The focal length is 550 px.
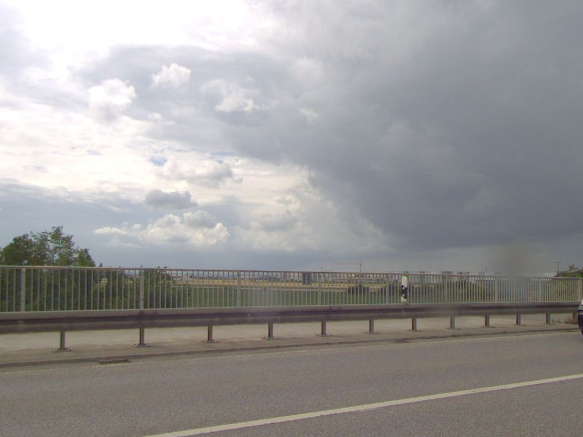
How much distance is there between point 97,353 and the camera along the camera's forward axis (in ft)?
26.6

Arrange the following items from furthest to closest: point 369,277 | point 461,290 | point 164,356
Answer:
point 461,290 → point 369,277 → point 164,356

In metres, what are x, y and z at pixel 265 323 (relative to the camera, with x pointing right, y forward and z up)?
(-0.52, 10.87, -2.04)

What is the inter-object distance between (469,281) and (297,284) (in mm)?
6882

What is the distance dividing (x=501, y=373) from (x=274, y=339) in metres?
4.01

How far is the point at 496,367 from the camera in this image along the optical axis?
26.9 ft

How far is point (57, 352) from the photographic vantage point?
7.74 m

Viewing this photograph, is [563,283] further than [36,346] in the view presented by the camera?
Yes

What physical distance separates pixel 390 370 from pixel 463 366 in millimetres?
1393

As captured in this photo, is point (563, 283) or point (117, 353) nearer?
point (117, 353)

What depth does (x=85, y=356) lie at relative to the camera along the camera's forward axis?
792cm

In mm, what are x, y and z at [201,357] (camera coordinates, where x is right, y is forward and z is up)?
(-1372, 8068, -2028)

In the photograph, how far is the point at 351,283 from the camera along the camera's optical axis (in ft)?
51.1

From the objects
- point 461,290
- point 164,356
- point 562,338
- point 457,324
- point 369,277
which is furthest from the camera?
point 461,290

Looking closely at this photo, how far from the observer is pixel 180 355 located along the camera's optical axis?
822cm

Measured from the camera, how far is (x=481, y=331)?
12.9 meters

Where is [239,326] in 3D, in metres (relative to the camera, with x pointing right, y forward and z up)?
(-1.14, 11.79, -2.29)

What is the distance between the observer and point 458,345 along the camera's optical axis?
10.5 metres

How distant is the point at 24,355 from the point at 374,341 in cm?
617

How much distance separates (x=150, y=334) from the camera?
1018 centimetres

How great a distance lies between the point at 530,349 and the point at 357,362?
154 inches

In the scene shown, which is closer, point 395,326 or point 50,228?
point 395,326

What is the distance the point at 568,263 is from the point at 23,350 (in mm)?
30116
